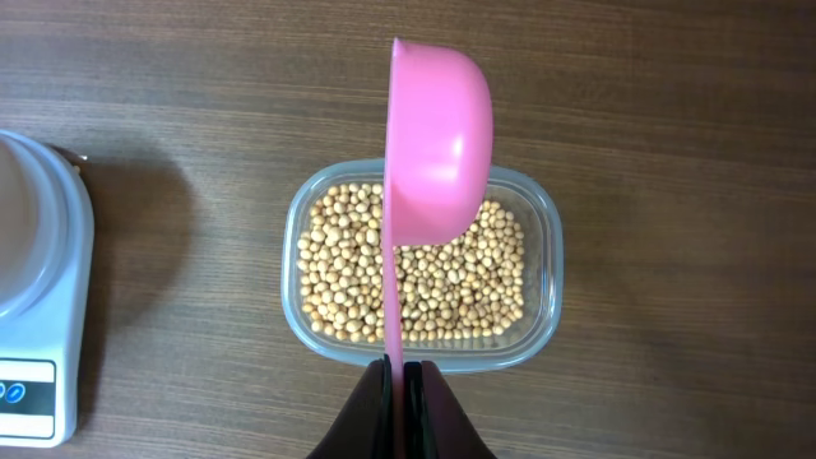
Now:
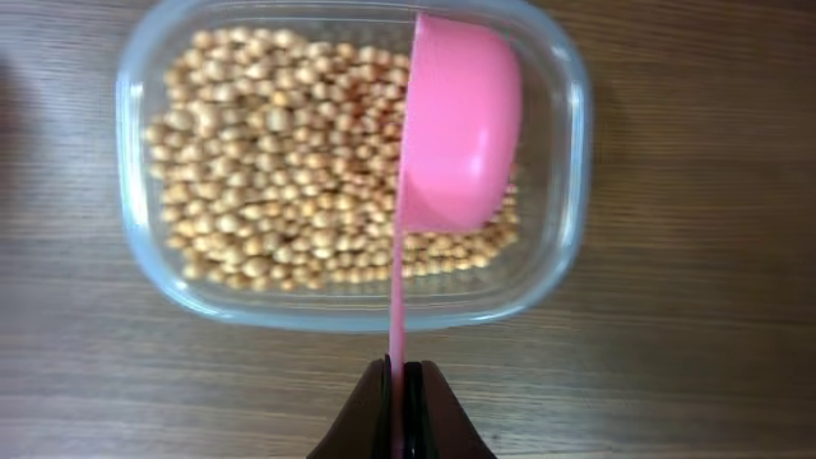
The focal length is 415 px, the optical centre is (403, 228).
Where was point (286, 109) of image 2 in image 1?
[376, 229]
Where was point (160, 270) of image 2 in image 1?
[298, 326]
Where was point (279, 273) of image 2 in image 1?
[367, 330]
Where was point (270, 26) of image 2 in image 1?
[370, 182]
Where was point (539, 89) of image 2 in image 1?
[532, 219]
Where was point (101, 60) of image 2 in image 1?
[251, 192]
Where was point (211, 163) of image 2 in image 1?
[332, 261]
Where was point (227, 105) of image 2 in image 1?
[344, 227]
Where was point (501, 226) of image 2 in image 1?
[512, 306]
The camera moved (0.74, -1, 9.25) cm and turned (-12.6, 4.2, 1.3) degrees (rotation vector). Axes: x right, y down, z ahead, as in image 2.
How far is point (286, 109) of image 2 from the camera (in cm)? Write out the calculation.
Same point in image 1: (376, 229)
Lens distortion: small
Corrected for the turn = (376, 229) rotated by (12.6, -4.2, -1.3) degrees = (343, 137)
Disparity in x = 343 − 286 = 57 px
Pixels from centre = 343 − 403 = -60 px
Depth = (focal length × move right − pixels from centre × move ahead) / disparity = (415 × 0.74 − (-60) × 9.25) / 57 = (307.1 − (-555)) / 57 = 862.1 / 57 = 15.1 cm
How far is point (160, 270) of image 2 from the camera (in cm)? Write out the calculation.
Same point in image 1: (298, 326)
Lens distortion: small
Corrected for the turn = (298, 326) rotated by (12.6, -4.2, -1.3) degrees = (270, 237)
Disparity in x = 270 − 160 = 110 px
Pixels from centre = 270 − 403 = -133 px
Depth = (focal length × move right − pixels from centre × move ahead) / disparity = (415 × 0.74 − (-133) × 9.25) / 110 = (307.1 − (-1230.25)) / 110 = 1537.35 / 110 = 14.0 cm
